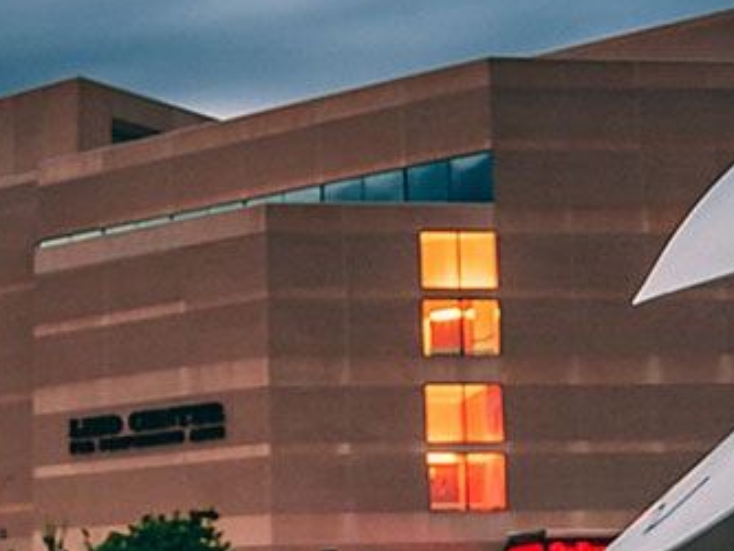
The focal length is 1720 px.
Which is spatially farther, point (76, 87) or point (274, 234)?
point (76, 87)

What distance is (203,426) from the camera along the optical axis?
62.3 meters

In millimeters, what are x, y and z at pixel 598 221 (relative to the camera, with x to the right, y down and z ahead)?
(8127, -1883, 62211)

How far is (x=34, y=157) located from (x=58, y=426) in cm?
1323

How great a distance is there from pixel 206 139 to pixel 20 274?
1111cm

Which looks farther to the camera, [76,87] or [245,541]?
[76,87]

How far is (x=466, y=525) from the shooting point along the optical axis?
2380 inches

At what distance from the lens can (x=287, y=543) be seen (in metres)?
59.8

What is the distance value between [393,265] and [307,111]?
743cm

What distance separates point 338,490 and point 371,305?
6754 mm

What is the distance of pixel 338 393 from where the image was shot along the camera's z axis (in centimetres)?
6104

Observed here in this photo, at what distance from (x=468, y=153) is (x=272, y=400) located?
37.3 ft

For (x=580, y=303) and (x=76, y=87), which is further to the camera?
(x=76, y=87)

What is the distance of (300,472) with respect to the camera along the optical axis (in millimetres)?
60229

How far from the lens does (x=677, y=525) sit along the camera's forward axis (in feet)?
34.7

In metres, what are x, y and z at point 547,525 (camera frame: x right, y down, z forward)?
(6.24, 8.69, 60.24)

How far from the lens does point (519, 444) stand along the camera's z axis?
60.8 m

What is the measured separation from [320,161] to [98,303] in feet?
34.2

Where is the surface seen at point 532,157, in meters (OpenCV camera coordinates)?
(5.81, -4.16, 62.30)

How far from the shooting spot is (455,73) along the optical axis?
6311 centimetres

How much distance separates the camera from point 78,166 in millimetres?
69527
